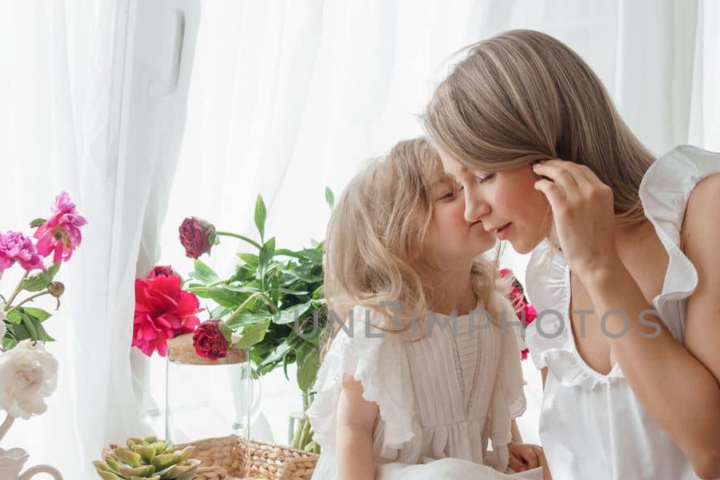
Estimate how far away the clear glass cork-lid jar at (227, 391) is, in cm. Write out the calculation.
Edge pixels: (152, 400), (262, 400)
True size ~ 17.8 cm
Apparent size = 262 - 152 = 110 px
Focal length ~ 1140 px
Depth = focal length * true size / apparent size = 1140 * 17.8 / 110 = 184.5 cm
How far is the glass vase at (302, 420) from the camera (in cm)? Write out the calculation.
Edge pixels: (303, 393), (309, 452)
True size ~ 9.6 cm
Apparent size = sqrt((309 - 303)**2 + (452 - 393)**2) = 59 px
Depth = focal length * true size / apparent size = 1140 * 9.6 / 59 = 185.5 cm
